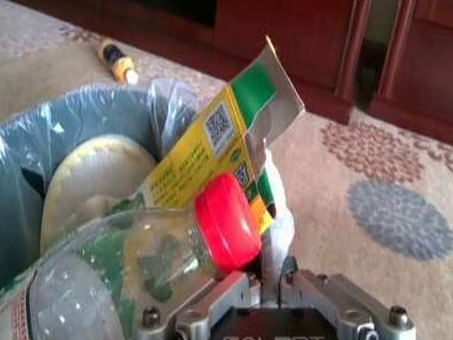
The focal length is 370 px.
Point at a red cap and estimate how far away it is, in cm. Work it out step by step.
Location: (225, 220)
Endpoints: (202, 233), (251, 213)
Span in pixels = sqrt((251 - 202)^2 + (233 - 213)^2) = 53 px
Actual span ≈ 2.3 cm
Distance from the camera = focal length * actual span / span in pixels = 370 * 2.3 / 53 = 16.1 cm
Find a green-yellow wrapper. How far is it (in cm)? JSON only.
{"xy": [216, 133], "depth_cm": 21.9}
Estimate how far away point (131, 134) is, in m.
0.271
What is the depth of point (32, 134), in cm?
25.1
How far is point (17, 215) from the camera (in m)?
0.251
